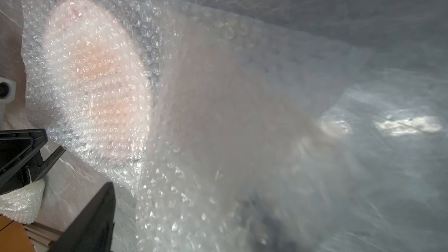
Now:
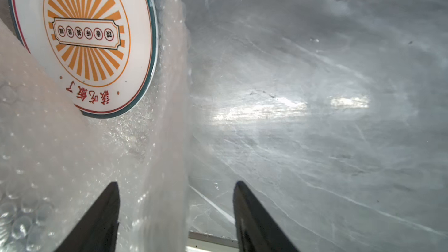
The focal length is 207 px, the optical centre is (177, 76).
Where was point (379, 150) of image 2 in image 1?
[403, 231]
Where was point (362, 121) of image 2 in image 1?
[376, 197]
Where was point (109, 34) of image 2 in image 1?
moved
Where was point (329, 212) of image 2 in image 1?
out of view
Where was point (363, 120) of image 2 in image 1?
[376, 196]
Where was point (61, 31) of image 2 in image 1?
moved
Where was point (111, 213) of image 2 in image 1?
on the gripper
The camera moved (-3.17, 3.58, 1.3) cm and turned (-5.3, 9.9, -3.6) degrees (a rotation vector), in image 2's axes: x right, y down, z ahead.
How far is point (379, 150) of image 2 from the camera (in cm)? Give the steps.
Match in image 1: (403, 231)
Lens distortion: small, but non-square pixels can throw off triangulation
Depth by eye: about 14.4 cm
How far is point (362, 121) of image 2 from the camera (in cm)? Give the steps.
Match in image 1: (376, 197)
Lens distortion: small, but non-square pixels can throw off triangulation
Depth by eye: about 14.3 cm
